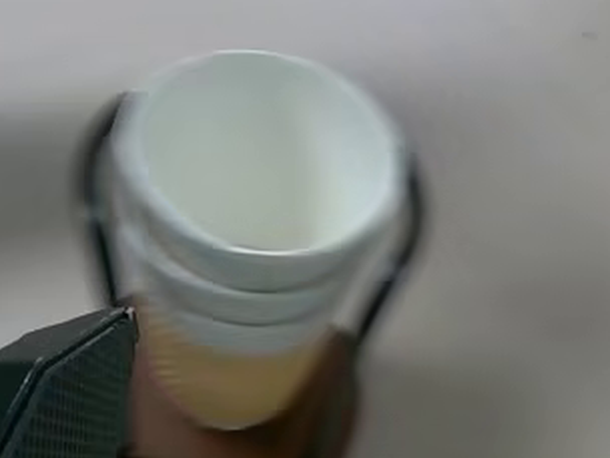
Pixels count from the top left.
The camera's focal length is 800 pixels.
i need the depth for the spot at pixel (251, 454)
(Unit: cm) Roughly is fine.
I'd say 28 centimeters.
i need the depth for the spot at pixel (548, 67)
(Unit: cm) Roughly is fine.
I'd say 47 centimeters.
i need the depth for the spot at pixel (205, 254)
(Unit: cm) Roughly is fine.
I'd say 18 centimeters.
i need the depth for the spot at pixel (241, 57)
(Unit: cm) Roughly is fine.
I'd say 21 centimeters.
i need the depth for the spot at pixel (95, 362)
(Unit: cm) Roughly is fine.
I'd say 9 centimeters.
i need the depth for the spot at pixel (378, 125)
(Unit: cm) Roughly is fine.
I'd say 21 centimeters.
